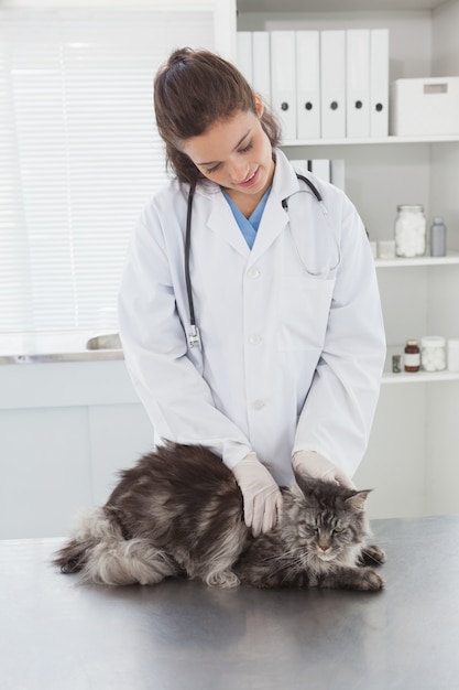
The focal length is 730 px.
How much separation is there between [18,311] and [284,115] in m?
1.46

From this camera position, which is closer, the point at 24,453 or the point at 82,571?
the point at 82,571

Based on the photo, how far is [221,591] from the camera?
128 cm

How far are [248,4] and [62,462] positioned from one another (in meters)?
1.91

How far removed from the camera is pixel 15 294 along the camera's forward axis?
324 centimetres

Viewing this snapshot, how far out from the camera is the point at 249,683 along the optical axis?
1031 millimetres

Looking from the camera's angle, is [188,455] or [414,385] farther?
[414,385]

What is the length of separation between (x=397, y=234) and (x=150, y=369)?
5.12 feet

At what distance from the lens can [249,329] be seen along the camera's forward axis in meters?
1.56

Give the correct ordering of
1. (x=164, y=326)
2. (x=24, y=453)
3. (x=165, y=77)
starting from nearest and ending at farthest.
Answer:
(x=165, y=77), (x=164, y=326), (x=24, y=453)

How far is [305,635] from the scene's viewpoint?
3.73ft

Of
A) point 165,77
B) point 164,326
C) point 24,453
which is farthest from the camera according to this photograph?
point 24,453

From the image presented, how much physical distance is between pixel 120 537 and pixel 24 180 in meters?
2.20

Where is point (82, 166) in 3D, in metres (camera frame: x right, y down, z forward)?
(-0.64, -0.77, 3.17)

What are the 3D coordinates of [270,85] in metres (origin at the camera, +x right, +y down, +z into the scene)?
(0.15, -0.93, 2.62)

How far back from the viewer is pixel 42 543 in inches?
59.3

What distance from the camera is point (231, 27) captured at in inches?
100

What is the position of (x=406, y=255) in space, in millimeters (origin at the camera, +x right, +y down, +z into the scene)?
(676, -342, 2797)

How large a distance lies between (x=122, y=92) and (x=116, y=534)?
2.27 m

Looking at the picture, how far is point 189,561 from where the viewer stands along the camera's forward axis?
4.40ft

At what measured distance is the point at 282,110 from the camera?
2650 millimetres

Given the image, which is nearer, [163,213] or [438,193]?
[163,213]

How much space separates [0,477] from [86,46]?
1808 millimetres
